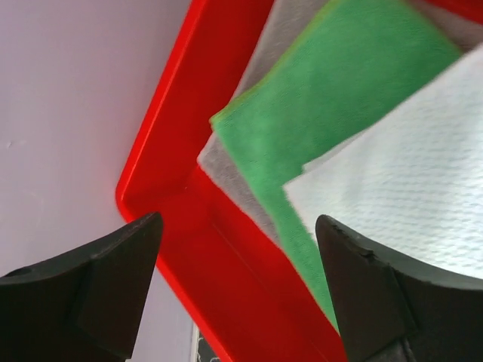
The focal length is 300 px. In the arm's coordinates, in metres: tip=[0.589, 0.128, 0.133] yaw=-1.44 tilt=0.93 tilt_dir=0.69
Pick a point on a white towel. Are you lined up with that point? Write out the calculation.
White towel: at (403, 185)
Going straight down, the gripper lands at: (294, 203)
Gap right in the image ≈ 0.067 m
Gap up in the image ≈ 0.020 m
Image right, in the arm's axes = (cos(yaw), sin(yaw)) = (cos(-1.44), sin(-1.44)) = (0.130, -0.991)
Image up, in the arm's axes = (-sin(yaw), cos(yaw)) = (0.991, 0.130)
Move = gap right * image right + gap up * image up = 0.067 * (0.130, -0.991) + 0.020 * (0.991, 0.130) = (0.029, -0.064) m
Target = tip + move = (0.589, 0.128) + (0.029, -0.064) = (0.618, 0.064) m
Length of the move = sqrt(0.029^2 + (-0.064)^2) = 0.070 m
Lined up (within 0.02 m)? 0.070 >= 0.02, so no
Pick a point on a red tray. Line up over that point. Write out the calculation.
Red tray: at (237, 284)
Going straight down, the gripper lands at: (294, 203)
Gap right in the image ≈ -0.065 m
Gap up in the image ≈ -0.086 m
Image right, in the arm's axes = (cos(yaw), sin(yaw)) = (cos(-1.44), sin(-1.44)) = (0.130, -0.991)
Image up, in the arm's axes = (-sin(yaw), cos(yaw)) = (0.991, 0.130)
Move = gap right * image right + gap up * image up = -0.065 * (0.130, -0.991) + (-0.086) * (0.991, 0.130) = (-0.094, 0.053) m
Target = tip + move = (0.589, 0.128) + (-0.094, 0.053) = (0.495, 0.181) m
Length of the move = sqrt((-0.094)^2 + 0.053^2) = 0.108 m
Lined up before moving (within 0.02 m)? 0.108 >= 0.02, so no
